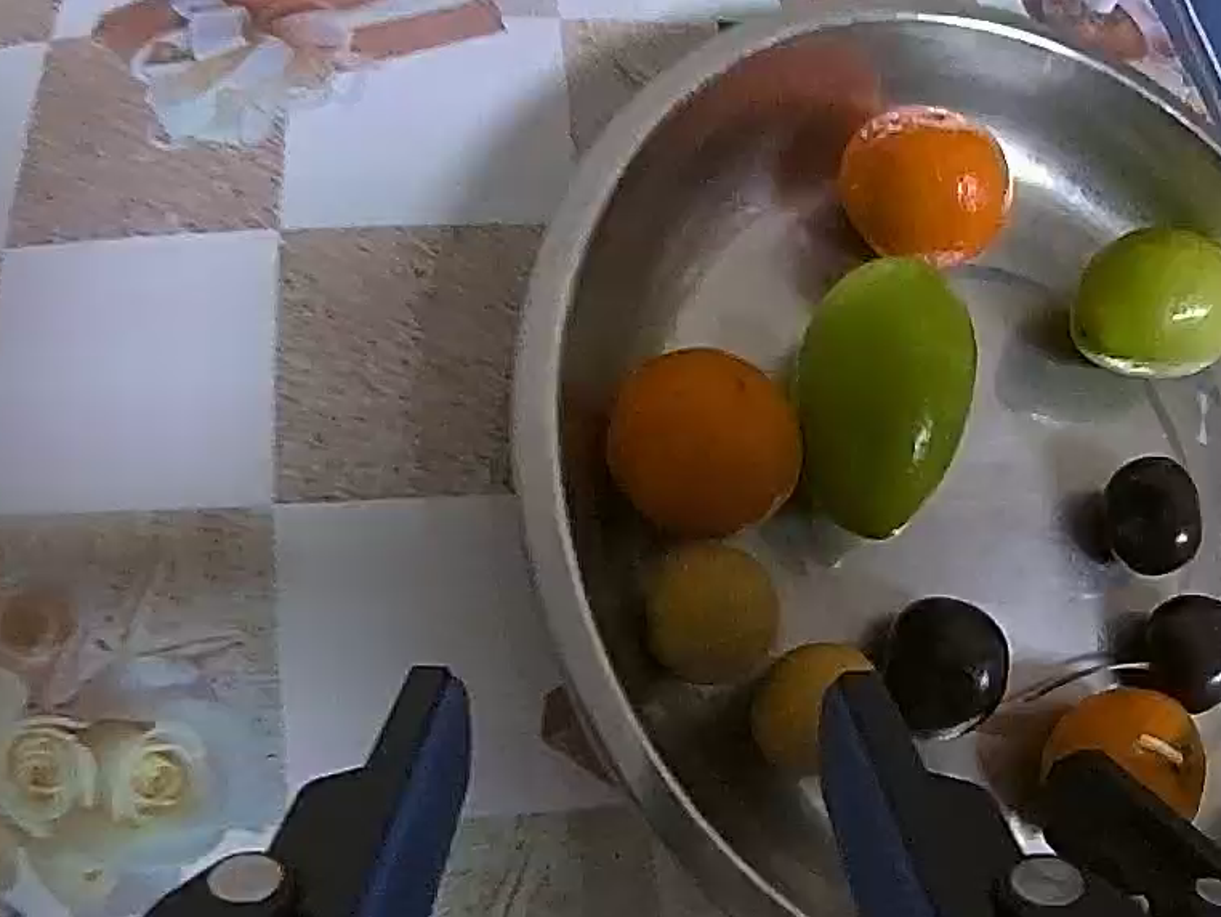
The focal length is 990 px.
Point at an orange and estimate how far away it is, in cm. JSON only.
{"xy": [701, 428], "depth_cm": 17.2}
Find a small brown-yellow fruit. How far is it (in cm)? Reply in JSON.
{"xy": [710, 603], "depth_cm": 17.0}
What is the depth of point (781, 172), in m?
0.224
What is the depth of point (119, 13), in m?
0.209
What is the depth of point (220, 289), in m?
0.192
